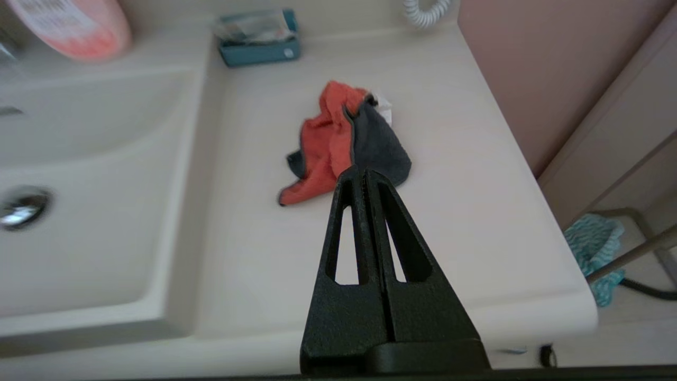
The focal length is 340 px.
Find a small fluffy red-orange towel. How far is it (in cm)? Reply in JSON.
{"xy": [328, 128], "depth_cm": 44.1}
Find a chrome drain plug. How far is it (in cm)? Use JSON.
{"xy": [22, 213], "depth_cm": 48.5}
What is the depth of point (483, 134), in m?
0.431
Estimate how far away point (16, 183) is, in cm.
52.7
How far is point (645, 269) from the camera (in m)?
1.075
